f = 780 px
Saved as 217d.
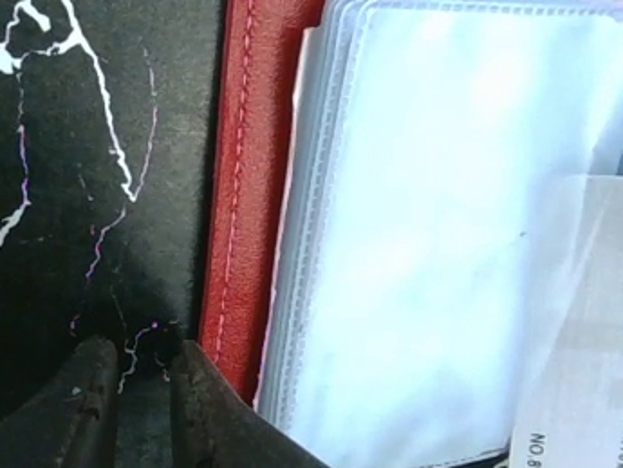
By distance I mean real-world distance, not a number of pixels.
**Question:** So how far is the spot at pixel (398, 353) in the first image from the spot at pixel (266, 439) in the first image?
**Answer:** 6.2 cm

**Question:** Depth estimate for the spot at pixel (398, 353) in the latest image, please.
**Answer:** 15.2 cm

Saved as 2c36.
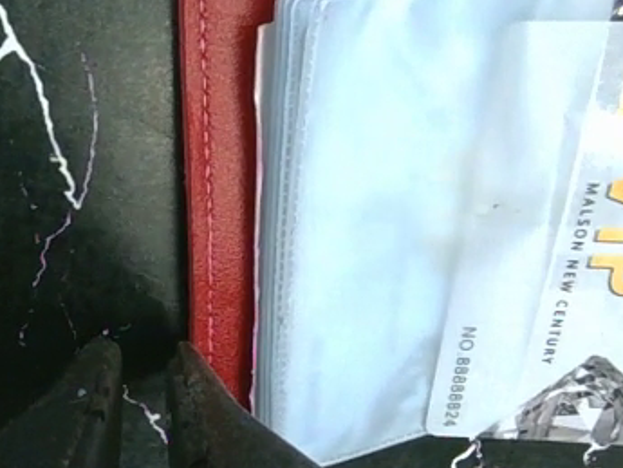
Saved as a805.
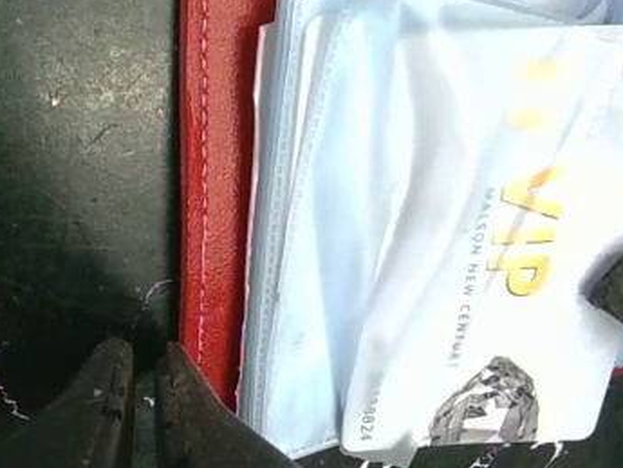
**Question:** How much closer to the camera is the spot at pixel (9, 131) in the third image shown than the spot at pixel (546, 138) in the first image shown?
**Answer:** 2.9 cm

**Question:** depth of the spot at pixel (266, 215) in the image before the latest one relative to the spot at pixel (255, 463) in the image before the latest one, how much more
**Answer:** 5.1 cm

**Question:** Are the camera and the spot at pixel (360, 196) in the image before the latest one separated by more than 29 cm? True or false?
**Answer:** false

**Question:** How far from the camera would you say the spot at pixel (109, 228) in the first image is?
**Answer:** 13.4 cm

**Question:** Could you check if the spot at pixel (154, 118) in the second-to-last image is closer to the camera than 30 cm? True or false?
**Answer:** true

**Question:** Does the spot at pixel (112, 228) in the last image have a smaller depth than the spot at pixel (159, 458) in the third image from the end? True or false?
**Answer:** true

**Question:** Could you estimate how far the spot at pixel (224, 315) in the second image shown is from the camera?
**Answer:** 14.5 cm

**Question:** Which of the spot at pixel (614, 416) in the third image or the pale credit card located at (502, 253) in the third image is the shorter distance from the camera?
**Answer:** the pale credit card located at (502, 253) in the third image

